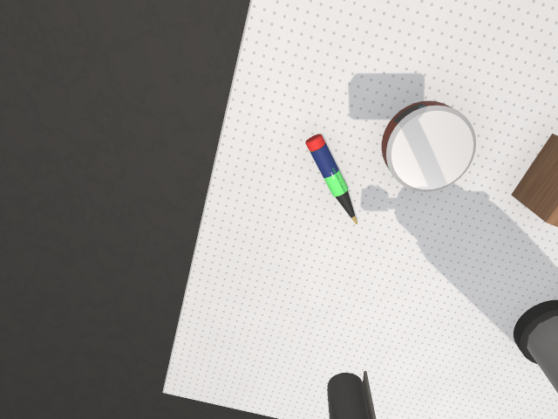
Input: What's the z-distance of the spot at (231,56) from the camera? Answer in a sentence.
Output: From the lens, the spot at (231,56) is about 122 cm away.
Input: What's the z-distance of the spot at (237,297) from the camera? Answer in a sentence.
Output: From the lens, the spot at (237,297) is about 50 cm away.
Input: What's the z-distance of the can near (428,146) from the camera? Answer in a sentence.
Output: From the lens, the can near (428,146) is about 37 cm away.
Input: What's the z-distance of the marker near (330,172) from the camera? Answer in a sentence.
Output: From the lens, the marker near (330,172) is about 40 cm away.
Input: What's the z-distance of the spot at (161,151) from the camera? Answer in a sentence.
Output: From the lens, the spot at (161,151) is about 136 cm away.
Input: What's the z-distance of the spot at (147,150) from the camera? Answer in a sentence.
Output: From the lens, the spot at (147,150) is about 136 cm away.
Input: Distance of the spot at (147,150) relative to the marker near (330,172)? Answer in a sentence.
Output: The distance from the marker near (330,172) to the spot at (147,150) is 109 cm.
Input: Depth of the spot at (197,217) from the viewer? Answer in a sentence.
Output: As far as I can tell, the spot at (197,217) is 146 cm from the camera.
